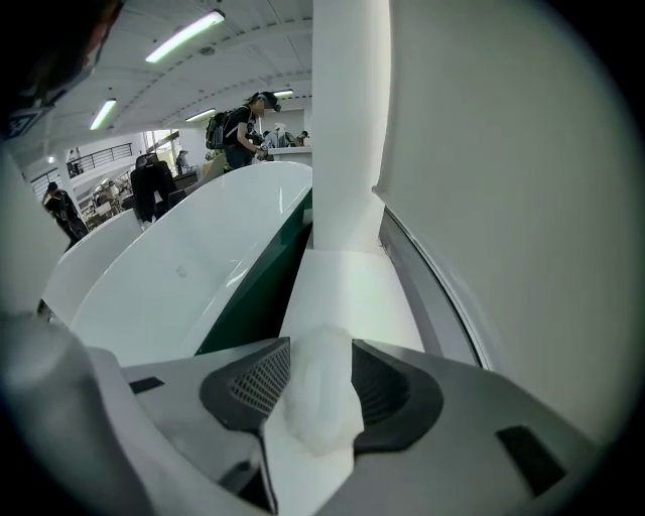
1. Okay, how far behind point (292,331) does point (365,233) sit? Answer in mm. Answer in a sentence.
It's 158 mm farther away.
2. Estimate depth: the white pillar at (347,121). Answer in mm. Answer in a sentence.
It's about 267 mm away.
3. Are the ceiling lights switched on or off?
The ceiling lights are switched on.
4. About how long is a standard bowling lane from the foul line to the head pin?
About 18 metres (60 feet)
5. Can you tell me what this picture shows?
It is a fisheye view from a gripper in a bright white indoor space, with smooth curved white surfaces nearby and several people in the background, including one wearing a cap and a backpack.
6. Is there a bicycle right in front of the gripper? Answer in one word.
No
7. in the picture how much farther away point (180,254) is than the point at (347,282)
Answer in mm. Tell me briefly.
Around 197 mm, I think.
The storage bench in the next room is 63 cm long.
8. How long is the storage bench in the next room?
The storage bench in the next room is 63 cm long.
